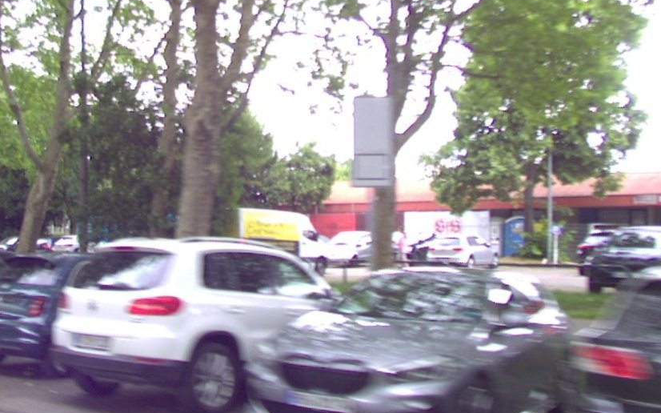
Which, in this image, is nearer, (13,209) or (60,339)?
(60,339)

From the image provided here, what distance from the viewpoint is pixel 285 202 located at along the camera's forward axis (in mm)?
45758

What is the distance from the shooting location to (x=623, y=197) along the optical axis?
4103cm

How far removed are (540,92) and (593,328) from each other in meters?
16.3

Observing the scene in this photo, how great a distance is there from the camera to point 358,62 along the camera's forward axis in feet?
91.0

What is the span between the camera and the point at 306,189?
4610cm

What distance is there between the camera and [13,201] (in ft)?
184

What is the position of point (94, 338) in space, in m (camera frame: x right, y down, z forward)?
(-2.18, 1.18, 7.10)

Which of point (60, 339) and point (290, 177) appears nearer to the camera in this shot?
point (60, 339)

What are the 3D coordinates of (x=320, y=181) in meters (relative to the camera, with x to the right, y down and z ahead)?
(-0.73, -1.39, 46.81)

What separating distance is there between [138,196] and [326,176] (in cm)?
2537

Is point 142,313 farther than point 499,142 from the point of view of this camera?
No

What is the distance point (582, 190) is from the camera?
4411cm

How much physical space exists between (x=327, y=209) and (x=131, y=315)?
42.3 metres

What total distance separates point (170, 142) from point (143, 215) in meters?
2.23

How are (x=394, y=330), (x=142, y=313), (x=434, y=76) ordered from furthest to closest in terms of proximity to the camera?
1. (x=434, y=76)
2. (x=142, y=313)
3. (x=394, y=330)

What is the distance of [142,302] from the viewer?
714 cm

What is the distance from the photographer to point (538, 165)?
36.1m

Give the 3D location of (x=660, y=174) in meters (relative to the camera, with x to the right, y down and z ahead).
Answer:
(16.69, -1.61, 45.43)

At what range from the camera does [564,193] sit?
44.1 meters

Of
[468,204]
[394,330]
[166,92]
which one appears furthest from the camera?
[468,204]

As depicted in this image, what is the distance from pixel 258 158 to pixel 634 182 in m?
26.0

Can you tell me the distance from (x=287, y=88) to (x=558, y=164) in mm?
14351
